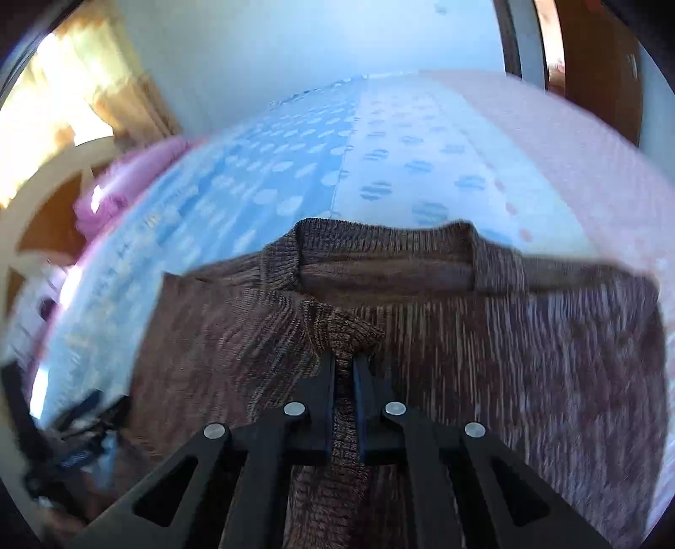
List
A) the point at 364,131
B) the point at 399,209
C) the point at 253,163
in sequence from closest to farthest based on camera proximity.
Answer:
the point at 399,209 → the point at 364,131 → the point at 253,163

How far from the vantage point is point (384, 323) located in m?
0.142

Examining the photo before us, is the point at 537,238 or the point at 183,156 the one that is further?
the point at 183,156

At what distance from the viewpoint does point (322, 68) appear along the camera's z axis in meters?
1.352

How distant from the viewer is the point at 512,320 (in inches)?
4.60

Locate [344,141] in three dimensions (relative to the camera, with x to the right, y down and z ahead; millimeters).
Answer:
(5, -201, 310)

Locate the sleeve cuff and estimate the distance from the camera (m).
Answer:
(338, 334), 0.124 m

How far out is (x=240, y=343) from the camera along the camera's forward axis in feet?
0.513

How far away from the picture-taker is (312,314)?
0.438ft

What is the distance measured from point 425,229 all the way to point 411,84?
24.08 inches

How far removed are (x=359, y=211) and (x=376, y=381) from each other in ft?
0.491

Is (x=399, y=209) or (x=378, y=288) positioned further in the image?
(x=399, y=209)

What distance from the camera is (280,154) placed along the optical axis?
1.178 ft

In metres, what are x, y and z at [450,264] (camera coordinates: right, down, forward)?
(0.067, -0.016, 0.148)

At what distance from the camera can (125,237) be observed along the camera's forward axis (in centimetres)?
43.4

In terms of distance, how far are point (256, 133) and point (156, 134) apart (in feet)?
4.159

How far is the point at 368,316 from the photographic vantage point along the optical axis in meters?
0.147

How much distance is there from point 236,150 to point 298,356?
0.541 meters
